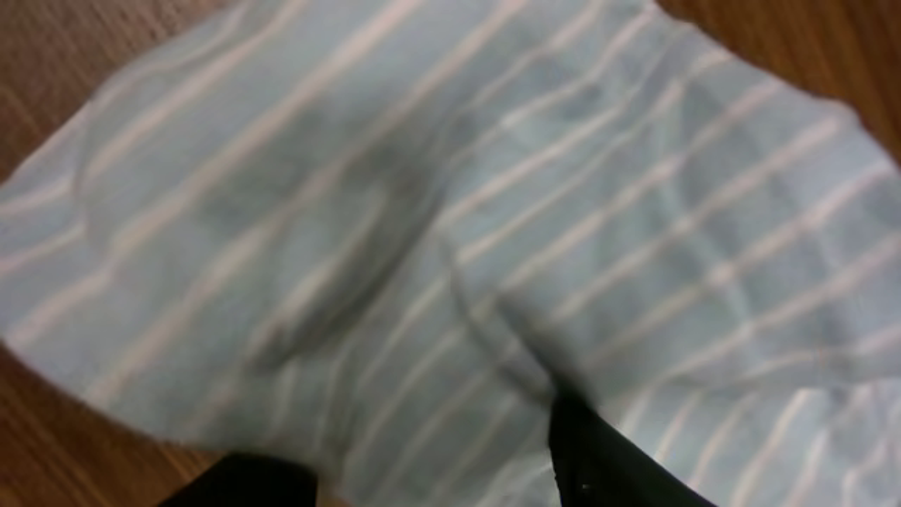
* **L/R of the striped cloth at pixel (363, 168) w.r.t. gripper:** left
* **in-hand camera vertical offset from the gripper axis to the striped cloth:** 5.4 cm up
